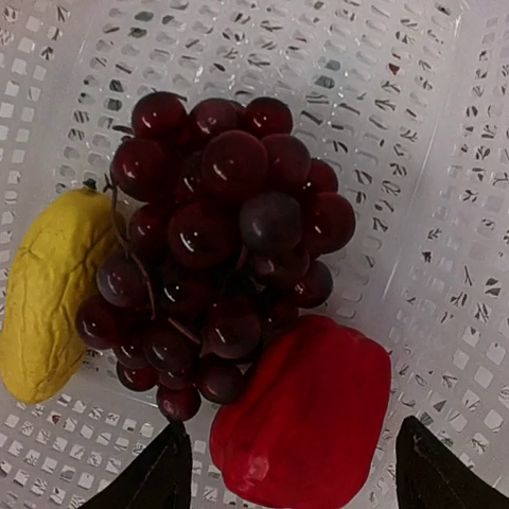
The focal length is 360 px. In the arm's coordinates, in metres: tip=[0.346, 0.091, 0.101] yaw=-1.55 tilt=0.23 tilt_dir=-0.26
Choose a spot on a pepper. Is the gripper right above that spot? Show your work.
Pepper: pixel (294, 444)
Going straight down, the gripper lands at: (285, 371)
Error right in the image ≈ 0.002 m
Error up in the image ≈ -0.025 m
Image right, in the arm's axes = (cos(yaw), sin(yaw)) = (cos(-1.55), sin(-1.55)) = (0.021, -1.000)
Image up, in the arm's axes = (-sin(yaw), cos(yaw)) = (1.000, 0.021)
Move = error right × image right + error up × image up = 0.002 × (0.021, -1.000) + (-0.025) × (1.000, 0.021) = (-0.025, -0.003) m
New position = tip + move = (0.346, 0.091) + (-0.025, -0.003) = (0.321, 0.088) m
Length of the move = √((-0.025)² + (-0.003)²) = 0.025 m
Lined up (within 0.02 m)? 0.025 ≥ 0.02, so no
